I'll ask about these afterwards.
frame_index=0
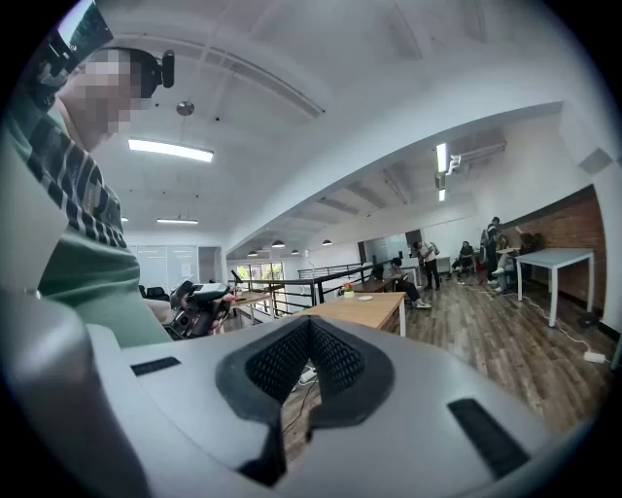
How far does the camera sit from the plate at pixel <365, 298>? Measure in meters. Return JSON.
{"result_m": 1.52}
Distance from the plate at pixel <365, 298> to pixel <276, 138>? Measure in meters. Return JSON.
{"result_m": 3.08}
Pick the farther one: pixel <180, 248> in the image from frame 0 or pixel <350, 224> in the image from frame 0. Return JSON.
{"result": "pixel <350, 224> in the image from frame 0"}
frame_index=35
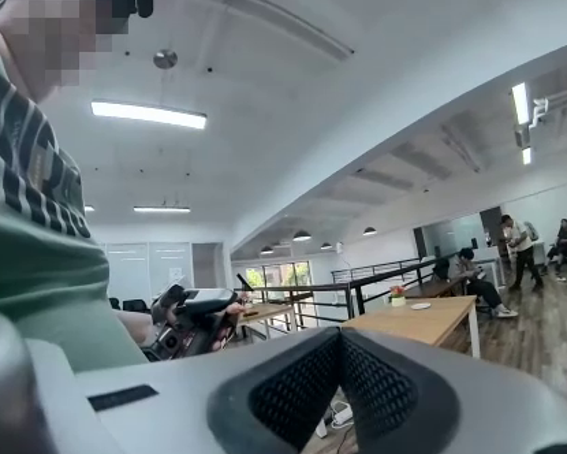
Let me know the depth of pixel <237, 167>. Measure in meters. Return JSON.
{"result_m": 4.77}
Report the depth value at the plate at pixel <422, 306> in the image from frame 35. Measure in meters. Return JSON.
{"result_m": 1.24}
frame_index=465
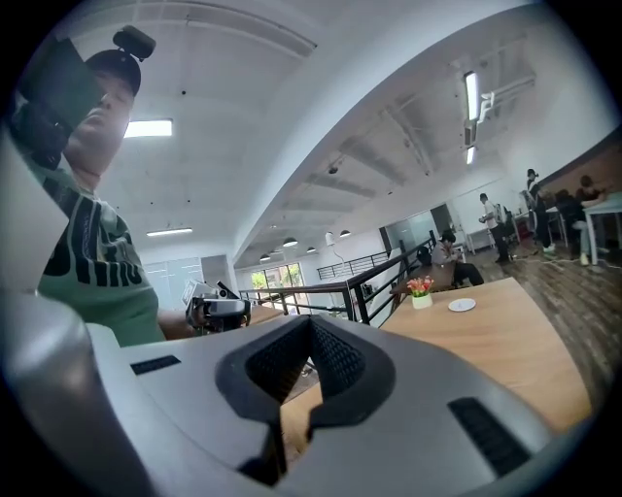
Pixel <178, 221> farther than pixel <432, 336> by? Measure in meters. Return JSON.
{"result_m": 3.33}
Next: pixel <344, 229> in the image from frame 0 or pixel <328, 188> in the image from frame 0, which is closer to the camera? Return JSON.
{"result": "pixel <328, 188> in the image from frame 0"}
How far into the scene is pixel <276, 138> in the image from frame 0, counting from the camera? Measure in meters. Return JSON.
{"result_m": 2.43}
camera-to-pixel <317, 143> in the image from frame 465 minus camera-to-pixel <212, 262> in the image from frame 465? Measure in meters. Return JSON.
{"result_m": -3.36}
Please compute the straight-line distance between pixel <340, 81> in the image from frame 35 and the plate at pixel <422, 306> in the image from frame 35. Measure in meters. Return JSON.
{"result_m": 2.44}
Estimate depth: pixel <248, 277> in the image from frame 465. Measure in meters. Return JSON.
{"result_m": 6.25}
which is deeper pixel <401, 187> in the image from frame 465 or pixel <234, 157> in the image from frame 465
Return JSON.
{"result": "pixel <401, 187> in the image from frame 465"}
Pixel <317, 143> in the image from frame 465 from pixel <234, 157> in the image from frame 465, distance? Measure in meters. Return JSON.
{"result_m": 2.42}
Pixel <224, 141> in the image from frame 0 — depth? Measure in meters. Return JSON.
{"result_m": 2.24}
